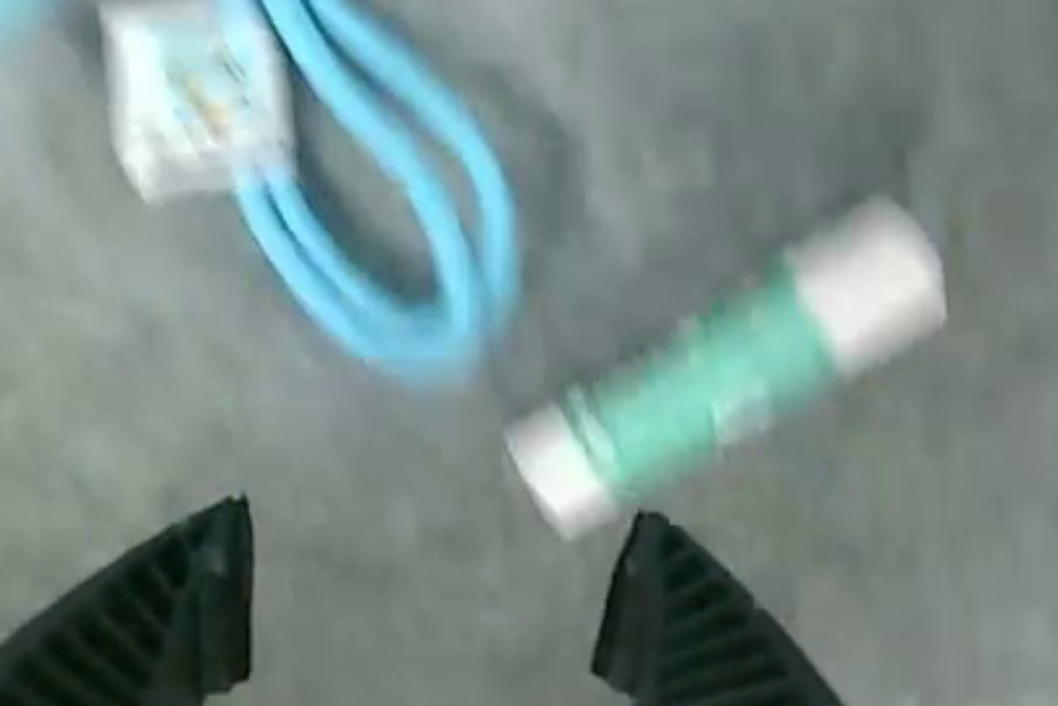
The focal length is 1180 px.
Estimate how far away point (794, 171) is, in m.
0.221
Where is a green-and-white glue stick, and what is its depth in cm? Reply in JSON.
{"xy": [725, 366], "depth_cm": 23.2}
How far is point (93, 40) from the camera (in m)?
0.212
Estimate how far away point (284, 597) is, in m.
0.252
